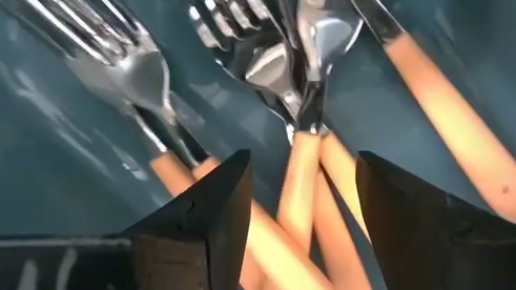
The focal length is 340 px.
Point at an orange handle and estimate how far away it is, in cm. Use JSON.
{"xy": [489, 165], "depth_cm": 13.3}
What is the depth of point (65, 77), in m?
0.138
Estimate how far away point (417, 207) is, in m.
0.069
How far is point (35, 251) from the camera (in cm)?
3.5
